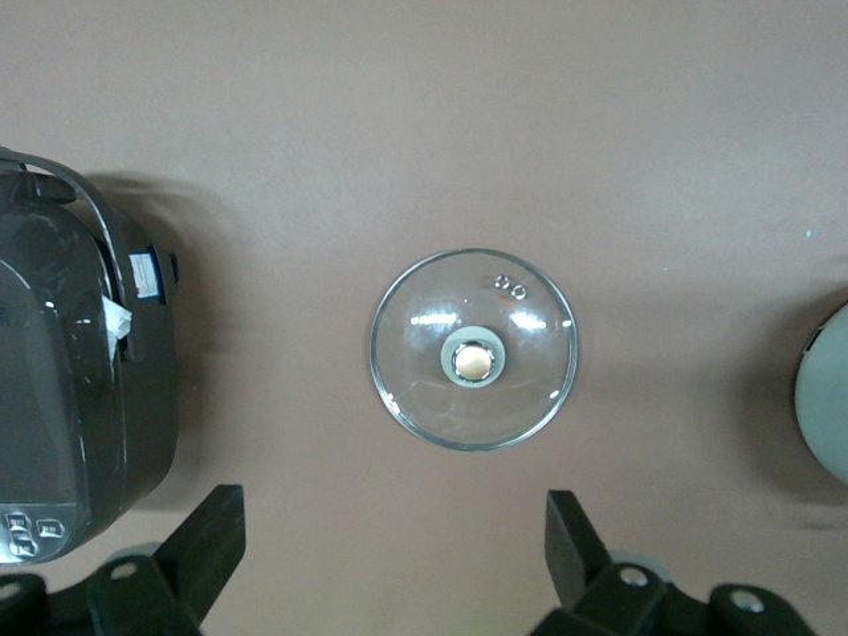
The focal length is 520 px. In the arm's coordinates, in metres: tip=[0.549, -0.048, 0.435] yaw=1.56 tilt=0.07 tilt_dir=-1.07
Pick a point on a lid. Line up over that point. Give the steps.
Lid: pixel (424, 313)
Where the gripper would land: (443, 330)
Error right in the picture ≈ -0.021 m
Error up in the picture ≈ 0.020 m
Picture right, in the arm's axes = (cos(yaw), sin(yaw)) = (cos(1.56), sin(1.56)) = (0.011, 1.000)
Picture up, in the arm's axes = (-sin(yaw), cos(yaw)) = (-1.000, 0.011)
Move = error right × picture right + error up × picture up = -0.021 × (0.011, 1.000) + 0.020 × (-1.000, 0.011) = (-0.020, -0.021) m
New position = tip + move = (0.549, -0.048) + (-0.020, -0.021) = (0.529, -0.069) m
Distance to move = √((-0.020)² + (-0.021)²) = 0.029 m
Lined up already (within 0.02 m)? 0.029 ≥ 0.02, so no
